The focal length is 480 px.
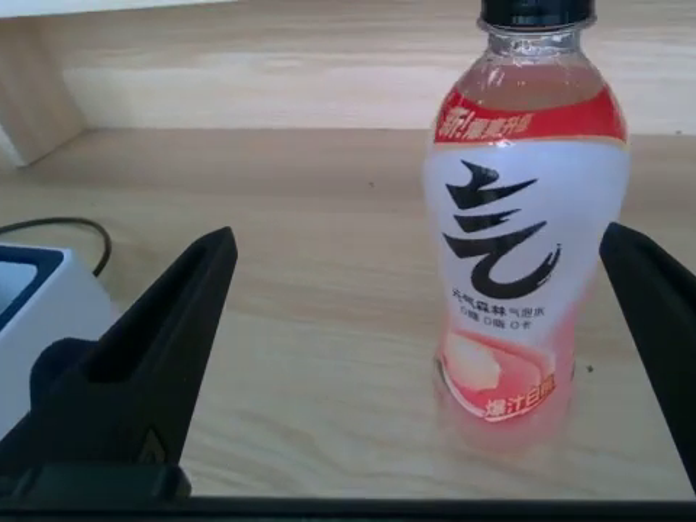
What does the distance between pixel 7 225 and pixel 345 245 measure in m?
0.35

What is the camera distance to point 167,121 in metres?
0.59

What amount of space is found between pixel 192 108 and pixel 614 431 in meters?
0.54

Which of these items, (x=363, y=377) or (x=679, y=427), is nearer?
(x=679, y=427)

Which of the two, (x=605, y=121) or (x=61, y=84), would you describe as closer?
(x=605, y=121)

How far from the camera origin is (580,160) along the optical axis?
0.472ft

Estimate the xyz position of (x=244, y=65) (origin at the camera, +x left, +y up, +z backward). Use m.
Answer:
(0.109, 0.208, -0.513)

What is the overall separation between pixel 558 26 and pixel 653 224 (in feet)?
0.89

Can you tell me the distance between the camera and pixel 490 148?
146 mm

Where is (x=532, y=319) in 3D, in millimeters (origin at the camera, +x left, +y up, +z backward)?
(-75, -24, -186)

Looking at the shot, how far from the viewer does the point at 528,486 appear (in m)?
0.21

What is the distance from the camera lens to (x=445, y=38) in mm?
431

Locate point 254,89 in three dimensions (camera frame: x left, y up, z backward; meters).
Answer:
(0.101, 0.188, -0.528)

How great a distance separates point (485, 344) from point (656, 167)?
12.43 inches

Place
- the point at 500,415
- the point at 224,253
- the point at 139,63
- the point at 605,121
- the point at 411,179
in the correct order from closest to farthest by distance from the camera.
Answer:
the point at 224,253 < the point at 605,121 < the point at 500,415 < the point at 411,179 < the point at 139,63

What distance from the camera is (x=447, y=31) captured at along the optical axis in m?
0.43

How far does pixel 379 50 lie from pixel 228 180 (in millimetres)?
198

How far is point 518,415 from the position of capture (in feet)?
0.76

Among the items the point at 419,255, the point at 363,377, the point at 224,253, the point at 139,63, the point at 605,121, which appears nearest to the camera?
the point at 224,253

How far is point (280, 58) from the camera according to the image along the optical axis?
1.620ft

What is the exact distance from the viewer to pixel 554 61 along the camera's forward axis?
146 millimetres

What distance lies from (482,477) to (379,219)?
0.23 meters

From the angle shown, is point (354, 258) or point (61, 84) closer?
point (354, 258)
